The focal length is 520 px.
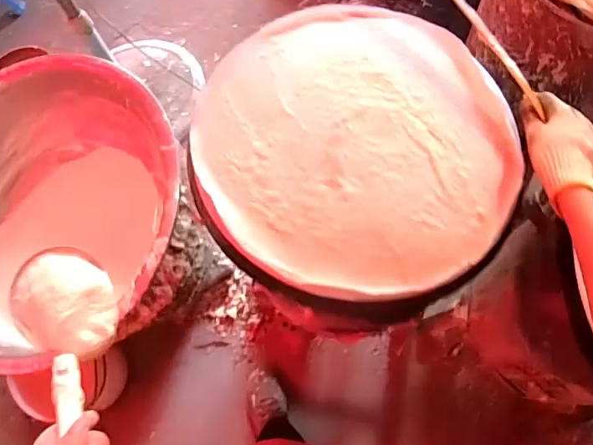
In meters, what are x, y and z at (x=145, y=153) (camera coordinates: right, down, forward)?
(-0.246, -0.122, 0.829)

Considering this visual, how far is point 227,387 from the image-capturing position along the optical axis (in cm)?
131.5

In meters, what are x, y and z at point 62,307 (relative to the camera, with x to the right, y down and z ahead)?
(-0.203, 0.067, 0.410)

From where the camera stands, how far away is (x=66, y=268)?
42.7 centimetres

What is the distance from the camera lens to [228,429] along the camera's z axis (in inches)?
50.90

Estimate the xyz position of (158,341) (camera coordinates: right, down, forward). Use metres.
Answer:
(-0.378, 0.317, 1.346)

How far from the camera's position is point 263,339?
51.62 inches

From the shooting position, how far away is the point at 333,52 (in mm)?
624

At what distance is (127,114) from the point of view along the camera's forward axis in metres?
0.813

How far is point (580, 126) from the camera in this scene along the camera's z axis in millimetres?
459

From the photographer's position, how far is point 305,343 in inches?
51.88

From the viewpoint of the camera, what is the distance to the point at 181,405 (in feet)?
4.298
